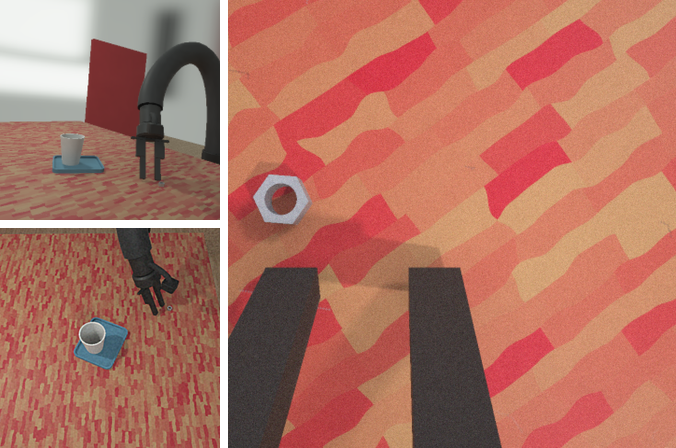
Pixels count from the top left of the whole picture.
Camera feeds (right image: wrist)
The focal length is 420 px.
To aim directly at the nut seen at (268,193), the end effector must shift, in its own camera frame, up.
Measured sideways from the fingers, the position of the nut seen at (268,193) is 1.0 inches left.
Looking down the gripper's axis, the fingertips are behind the nut seen at (268,193) by 0.4 inches.
